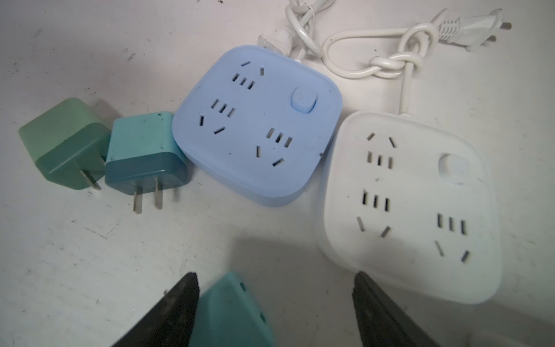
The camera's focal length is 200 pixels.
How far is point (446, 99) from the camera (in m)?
0.176
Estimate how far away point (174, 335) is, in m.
0.074
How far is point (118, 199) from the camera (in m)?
0.136
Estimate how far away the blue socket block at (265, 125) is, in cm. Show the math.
Real size ≈ 9.7 cm
Edge pixels: (194, 87), (321, 155)
Apparent size = √((321 − 194)² + (155 − 87)²) = 144 px
Depth = focal length × real size ÷ apparent size = 200 × 9.7 ÷ 144 = 13.5 cm
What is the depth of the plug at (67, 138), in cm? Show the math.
Real size ≈ 6.1 cm
Edge pixels: (49, 109), (98, 189)
Apparent size = √((98 − 49)² + (189 − 109)²) = 94 px
Depth = focal length × real size ÷ apparent size = 200 × 6.1 ÷ 94 = 13.0 cm
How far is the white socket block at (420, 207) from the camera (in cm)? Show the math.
Real size ≈ 10.0 cm
Edge pixels: (322, 180), (499, 229)
Apparent size = √((499 − 322)² + (229 − 180)²) = 184 px
Depth = focal length × real size ÷ apparent size = 200 × 10.0 ÷ 184 = 10.9 cm
